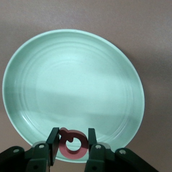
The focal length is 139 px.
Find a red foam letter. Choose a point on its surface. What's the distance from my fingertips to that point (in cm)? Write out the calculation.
Where the fingertips would meet: pixel (73, 140), depth: about 16.4 cm
Red foam letter: pixel (73, 146), depth: about 23.3 cm
Ahead = object depth - fingertip depth = 23.3 - 16.4 = 6.9 cm
Right of the fingertips: about -0.5 cm
Down from the fingertips: about 3.7 cm
Distance = sqrt(ahead^2 + right^2 + down^2) = sqrt(6.9^2 + (-0.5)^2 + 3.7^2) = 7.8 cm
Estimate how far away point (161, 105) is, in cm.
20.1
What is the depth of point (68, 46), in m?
0.188
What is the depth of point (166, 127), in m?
0.211
